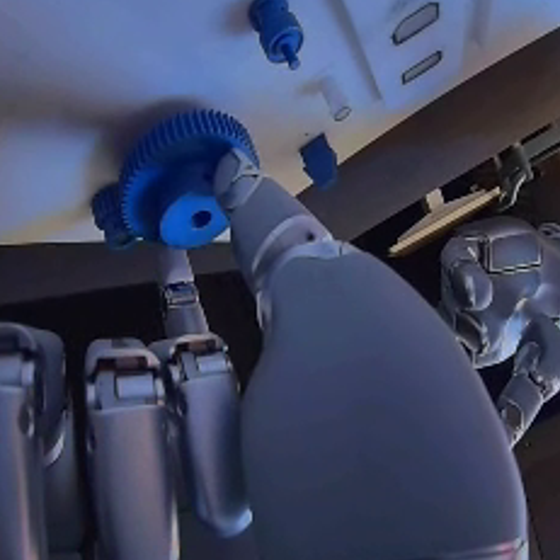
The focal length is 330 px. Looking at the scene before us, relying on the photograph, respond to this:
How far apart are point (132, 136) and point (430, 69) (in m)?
0.150

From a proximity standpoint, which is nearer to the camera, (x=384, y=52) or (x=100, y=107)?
(x=100, y=107)

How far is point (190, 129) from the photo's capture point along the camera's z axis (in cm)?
11.2

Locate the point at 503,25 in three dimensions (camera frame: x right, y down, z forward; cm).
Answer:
(12.1, -11.2, 13.6)

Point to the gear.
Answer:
(190, 175)

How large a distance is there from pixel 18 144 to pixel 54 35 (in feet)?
0.128

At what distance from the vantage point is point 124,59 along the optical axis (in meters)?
0.085

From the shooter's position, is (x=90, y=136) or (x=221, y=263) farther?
(x=221, y=263)

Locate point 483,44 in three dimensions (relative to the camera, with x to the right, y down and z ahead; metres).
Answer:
(0.119, -0.110, 0.153)

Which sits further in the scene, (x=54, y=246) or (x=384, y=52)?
(x=54, y=246)

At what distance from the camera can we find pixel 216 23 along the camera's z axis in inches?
3.55

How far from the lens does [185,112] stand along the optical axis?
4.78 inches

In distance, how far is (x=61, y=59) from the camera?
0.235 ft

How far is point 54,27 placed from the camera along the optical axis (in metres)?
0.063

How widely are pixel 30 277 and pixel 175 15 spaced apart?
0.179 meters

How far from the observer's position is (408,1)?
0.102 meters

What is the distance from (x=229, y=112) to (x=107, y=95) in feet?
0.180

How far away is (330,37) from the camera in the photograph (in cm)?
11.8
